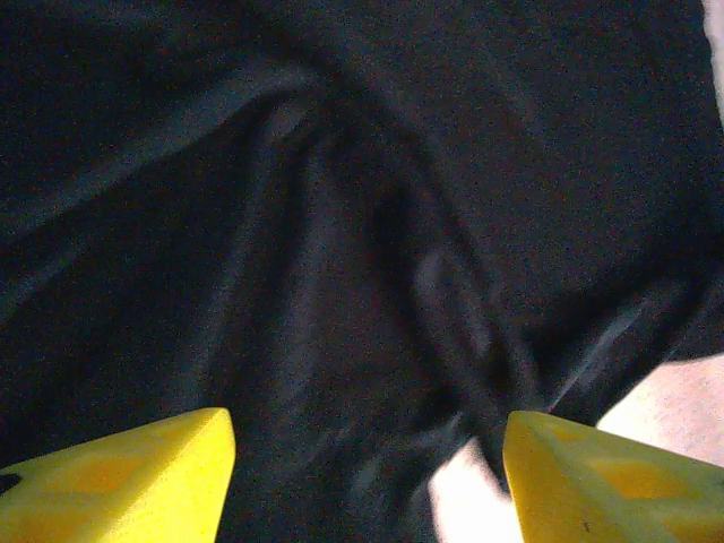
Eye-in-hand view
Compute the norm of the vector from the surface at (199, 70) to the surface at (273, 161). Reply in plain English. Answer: The actual distance between the surface at (199, 70) and the surface at (273, 161) is close to 43mm.
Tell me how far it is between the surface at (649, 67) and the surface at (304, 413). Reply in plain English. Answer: The surface at (649, 67) and the surface at (304, 413) sit about 362mm from each other.
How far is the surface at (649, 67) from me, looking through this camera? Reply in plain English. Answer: The distance from the camera to the surface at (649, 67) comes out to 336mm.
